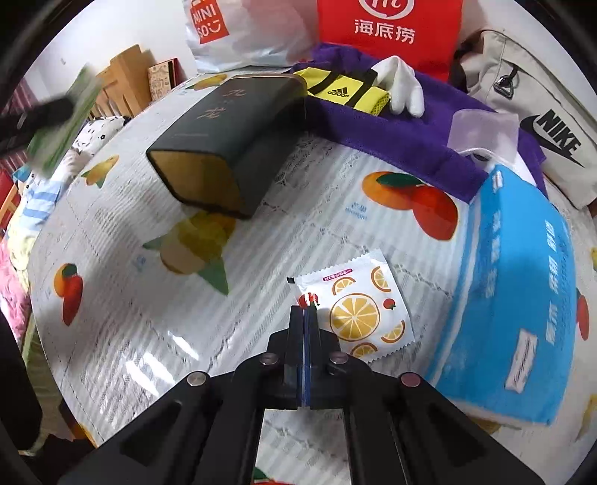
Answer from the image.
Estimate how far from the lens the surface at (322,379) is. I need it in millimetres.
approximately 72 millimetres
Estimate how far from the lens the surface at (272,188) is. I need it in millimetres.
approximately 174 millimetres
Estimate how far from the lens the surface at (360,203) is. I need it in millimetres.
approximately 163 millimetres
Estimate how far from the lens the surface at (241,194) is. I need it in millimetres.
approximately 134 millimetres
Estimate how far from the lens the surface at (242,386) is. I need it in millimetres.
approximately 63 millimetres
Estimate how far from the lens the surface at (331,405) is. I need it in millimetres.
approximately 65 millimetres
